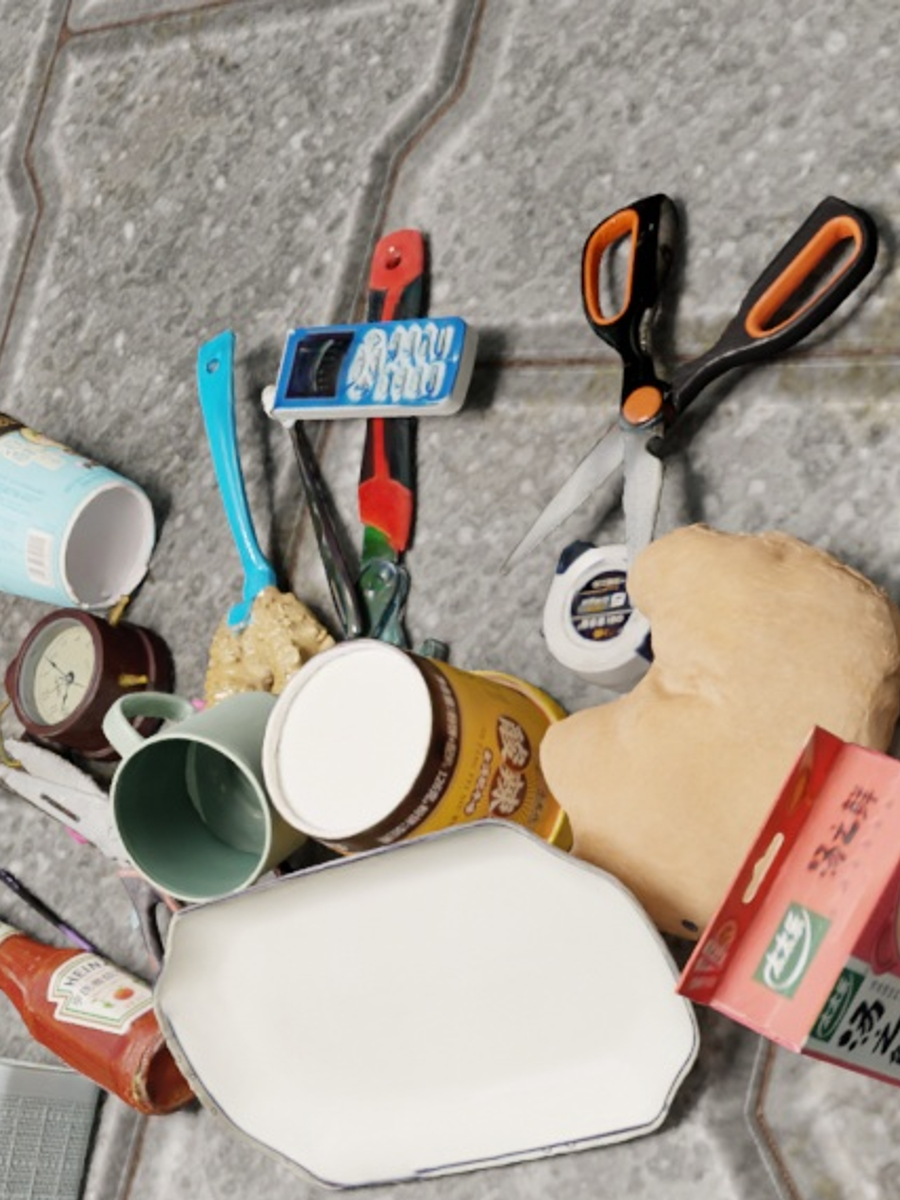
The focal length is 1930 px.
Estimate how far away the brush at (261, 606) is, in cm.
104.4
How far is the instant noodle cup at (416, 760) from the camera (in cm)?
89.4
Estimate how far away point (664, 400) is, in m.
0.891
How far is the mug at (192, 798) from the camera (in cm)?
94.5
